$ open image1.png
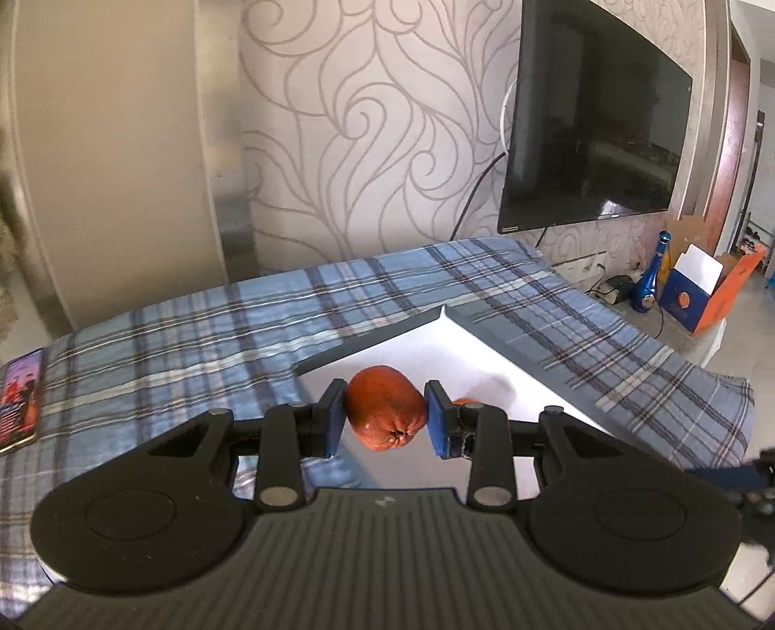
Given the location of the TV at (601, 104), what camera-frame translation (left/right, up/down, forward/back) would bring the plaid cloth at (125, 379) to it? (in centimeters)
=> Right: 76.5 cm, then up: 53.4 cm, then forward: 31.1 cm
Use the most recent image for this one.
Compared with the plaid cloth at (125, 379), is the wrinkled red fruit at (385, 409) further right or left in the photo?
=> Right
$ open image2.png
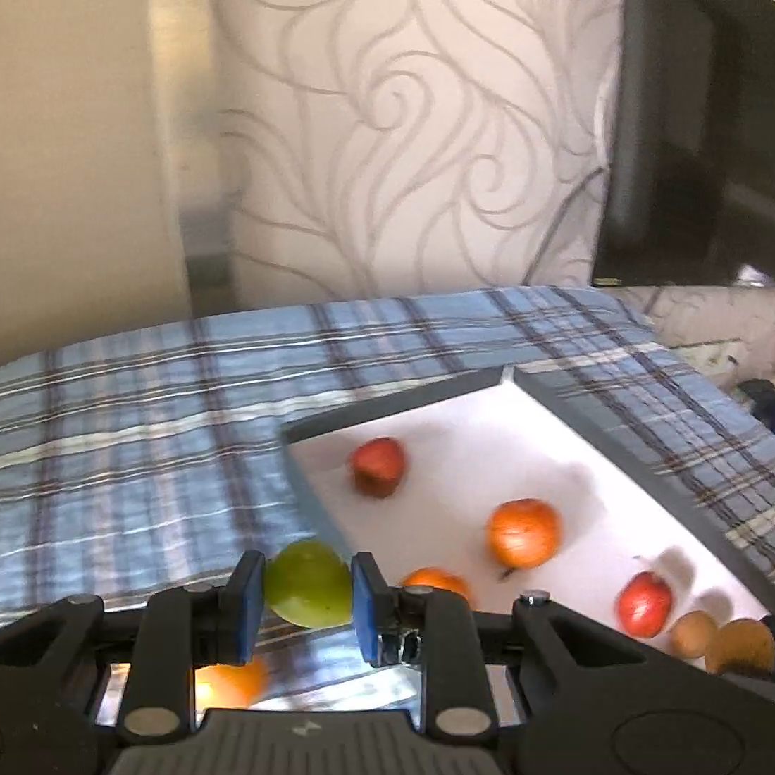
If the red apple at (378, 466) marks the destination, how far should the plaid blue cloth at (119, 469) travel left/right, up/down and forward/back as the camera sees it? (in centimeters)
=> Right: 16.3 cm, then up: 0.4 cm, then back: 4.4 cm
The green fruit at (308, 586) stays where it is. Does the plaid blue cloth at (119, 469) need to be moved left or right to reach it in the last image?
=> Right
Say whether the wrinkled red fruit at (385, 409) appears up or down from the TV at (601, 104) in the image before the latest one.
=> Down
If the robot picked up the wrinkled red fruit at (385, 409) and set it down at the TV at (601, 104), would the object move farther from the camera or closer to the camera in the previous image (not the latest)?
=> Farther
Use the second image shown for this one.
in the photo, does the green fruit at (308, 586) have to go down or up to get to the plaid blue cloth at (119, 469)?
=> Up
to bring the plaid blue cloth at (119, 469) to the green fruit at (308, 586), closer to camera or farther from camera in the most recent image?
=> Closer
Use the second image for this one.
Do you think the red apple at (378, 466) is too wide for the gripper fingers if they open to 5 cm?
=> No
